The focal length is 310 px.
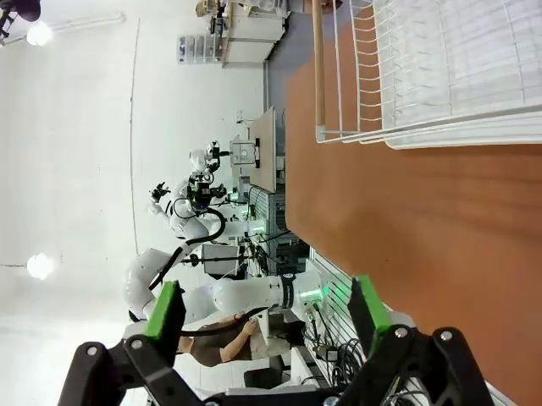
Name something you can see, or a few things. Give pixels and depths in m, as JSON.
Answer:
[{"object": "table", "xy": [440, 236], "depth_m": 0.404}, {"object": "rack", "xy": [440, 68], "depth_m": 0.361}]

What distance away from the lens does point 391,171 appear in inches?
21.21

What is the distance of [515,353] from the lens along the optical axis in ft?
0.789

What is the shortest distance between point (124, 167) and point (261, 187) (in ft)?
6.761

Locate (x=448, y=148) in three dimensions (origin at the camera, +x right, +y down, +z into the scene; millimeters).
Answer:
(249, -85, 377)

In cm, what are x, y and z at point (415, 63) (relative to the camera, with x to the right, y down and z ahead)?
(23.1, -23.3, 41.7)

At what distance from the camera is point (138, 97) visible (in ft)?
11.491

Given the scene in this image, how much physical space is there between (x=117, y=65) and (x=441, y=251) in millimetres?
4209

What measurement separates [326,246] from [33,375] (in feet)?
13.153

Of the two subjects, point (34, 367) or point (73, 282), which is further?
point (73, 282)

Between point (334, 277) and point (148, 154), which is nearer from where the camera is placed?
point (334, 277)

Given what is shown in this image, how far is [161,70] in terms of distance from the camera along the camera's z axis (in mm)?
3539

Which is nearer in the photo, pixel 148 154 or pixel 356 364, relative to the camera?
pixel 356 364

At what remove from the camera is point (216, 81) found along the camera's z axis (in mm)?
3773

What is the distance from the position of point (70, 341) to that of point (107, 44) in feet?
12.846

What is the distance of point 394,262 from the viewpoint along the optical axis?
526 mm

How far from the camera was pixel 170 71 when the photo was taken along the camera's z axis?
3.577 metres

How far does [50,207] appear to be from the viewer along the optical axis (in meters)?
3.303
